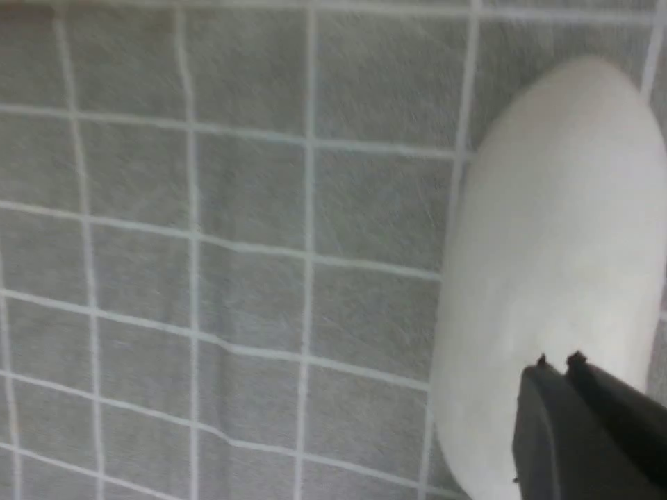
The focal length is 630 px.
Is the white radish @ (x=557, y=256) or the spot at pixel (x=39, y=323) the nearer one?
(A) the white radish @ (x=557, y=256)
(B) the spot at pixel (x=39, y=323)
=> (A) the white radish @ (x=557, y=256)
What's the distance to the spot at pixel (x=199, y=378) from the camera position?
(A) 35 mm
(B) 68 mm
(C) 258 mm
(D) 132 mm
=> (C) 258 mm
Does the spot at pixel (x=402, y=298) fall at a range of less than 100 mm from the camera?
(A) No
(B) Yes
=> (A) No
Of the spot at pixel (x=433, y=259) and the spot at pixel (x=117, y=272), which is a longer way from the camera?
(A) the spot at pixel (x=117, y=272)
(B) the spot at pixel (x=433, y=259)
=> (A) the spot at pixel (x=117, y=272)
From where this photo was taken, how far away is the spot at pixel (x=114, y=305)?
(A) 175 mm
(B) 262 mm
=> (B) 262 mm
